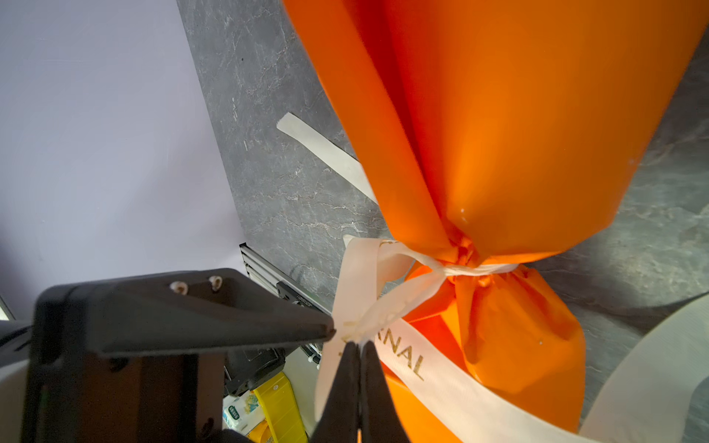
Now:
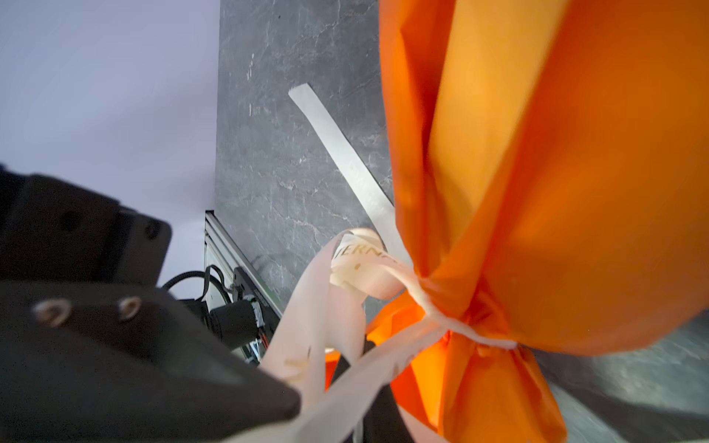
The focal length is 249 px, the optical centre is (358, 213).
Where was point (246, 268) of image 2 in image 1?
[285, 281]
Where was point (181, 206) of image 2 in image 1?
[218, 247]
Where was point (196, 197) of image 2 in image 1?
[227, 235]
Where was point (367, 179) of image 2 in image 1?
[349, 168]
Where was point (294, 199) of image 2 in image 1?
[302, 207]
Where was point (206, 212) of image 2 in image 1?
[240, 245]
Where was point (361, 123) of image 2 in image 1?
[330, 123]
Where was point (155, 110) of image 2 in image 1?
[173, 176]
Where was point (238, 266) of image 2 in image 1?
[279, 281]
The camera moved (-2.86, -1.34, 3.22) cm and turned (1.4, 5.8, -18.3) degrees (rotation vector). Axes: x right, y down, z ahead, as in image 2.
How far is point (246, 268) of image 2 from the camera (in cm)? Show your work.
Same point in image 1: (285, 281)
Lens distortion: small
With the camera's turn undone = (285, 281) rotated by (-1.4, -5.8, 18.3) degrees = (237, 259)
Parallax in x = 237 − 246 = -9 px, too small to triangulate
Depth by eye ≈ 43.6 cm
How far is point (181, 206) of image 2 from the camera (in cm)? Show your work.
Same point in image 1: (218, 247)
Lens distortion: small
With the camera's turn undone = (218, 247) rotated by (-1.4, -5.8, 18.3) degrees = (178, 203)
Parallax in x = 178 − 181 = -3 px, too small to triangulate
Depth by eye ≈ 55.9 cm
